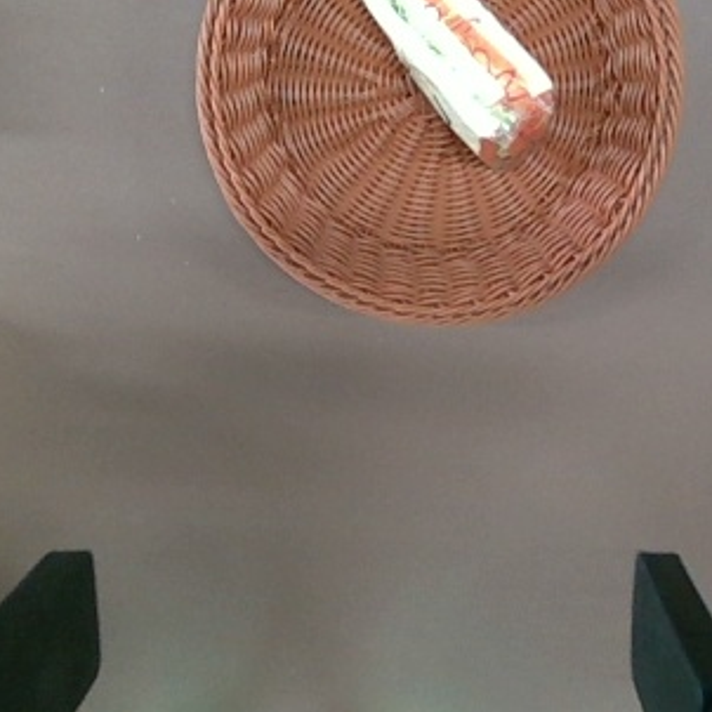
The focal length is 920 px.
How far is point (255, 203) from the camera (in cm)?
57.3
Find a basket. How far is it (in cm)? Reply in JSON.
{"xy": [343, 168], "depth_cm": 60.3}
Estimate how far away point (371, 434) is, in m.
0.666
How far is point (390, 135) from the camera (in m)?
0.600
